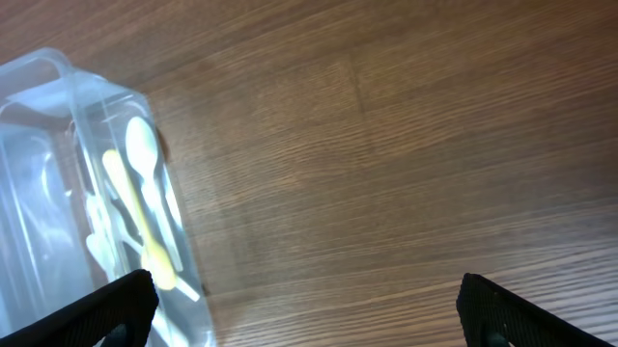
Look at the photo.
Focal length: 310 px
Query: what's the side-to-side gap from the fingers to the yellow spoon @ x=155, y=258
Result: left 154 mm
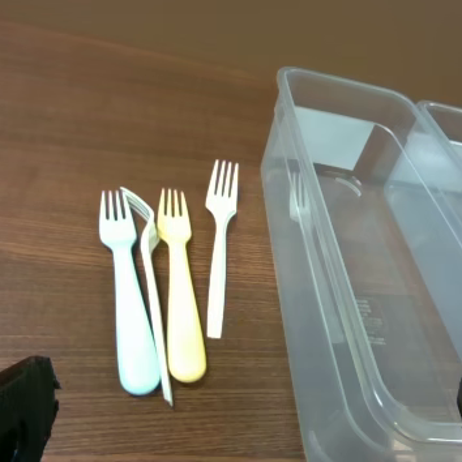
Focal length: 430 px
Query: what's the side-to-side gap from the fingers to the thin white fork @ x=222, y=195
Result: left 31 mm
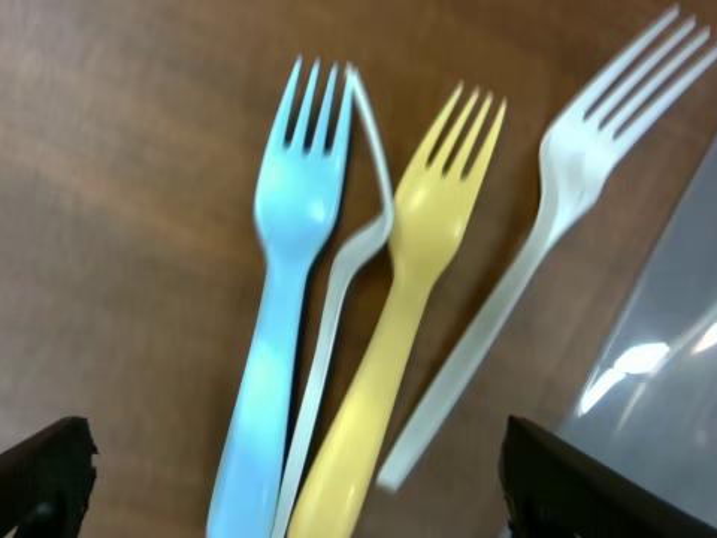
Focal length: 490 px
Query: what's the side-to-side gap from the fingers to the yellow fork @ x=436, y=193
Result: right 44 mm
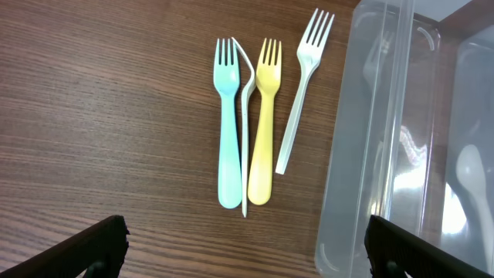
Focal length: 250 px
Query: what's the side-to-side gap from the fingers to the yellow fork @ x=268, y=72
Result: right 21 mm
